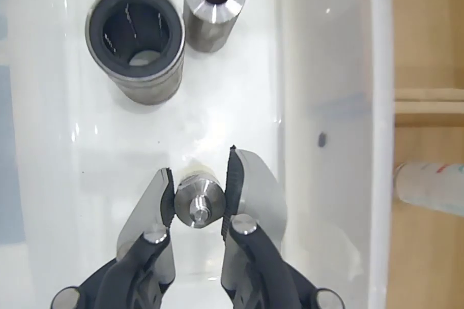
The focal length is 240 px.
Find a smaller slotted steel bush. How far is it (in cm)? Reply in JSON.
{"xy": [212, 11], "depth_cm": 14.6}
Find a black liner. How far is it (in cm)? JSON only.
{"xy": [137, 54], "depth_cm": 18.9}
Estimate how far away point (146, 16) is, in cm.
13.9
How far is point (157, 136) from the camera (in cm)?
19.9
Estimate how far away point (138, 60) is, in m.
0.191
